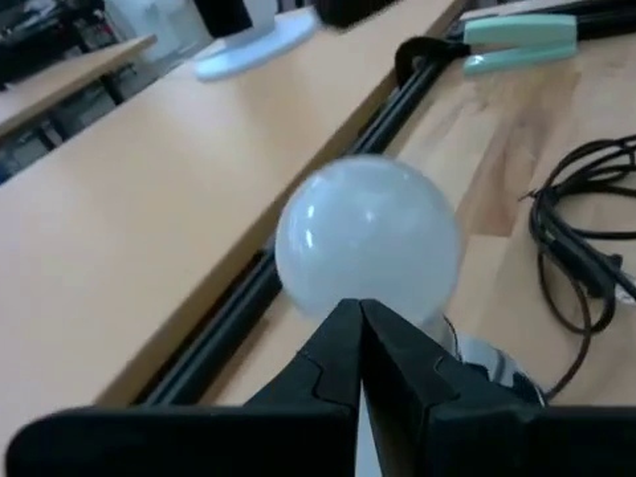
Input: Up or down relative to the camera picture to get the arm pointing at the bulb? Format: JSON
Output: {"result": "up"}
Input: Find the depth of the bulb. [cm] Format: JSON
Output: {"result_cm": 12}
